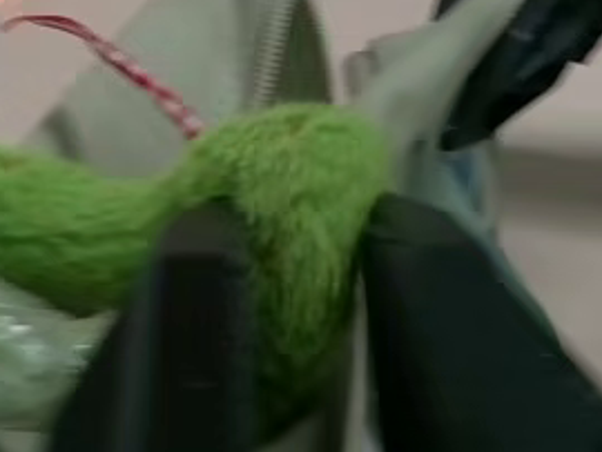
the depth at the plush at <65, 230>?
10.4 centimeters
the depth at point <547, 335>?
7.2 centimeters
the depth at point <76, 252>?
10.3 centimeters
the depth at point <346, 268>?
9.0 centimeters
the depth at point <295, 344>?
8.8 centimeters
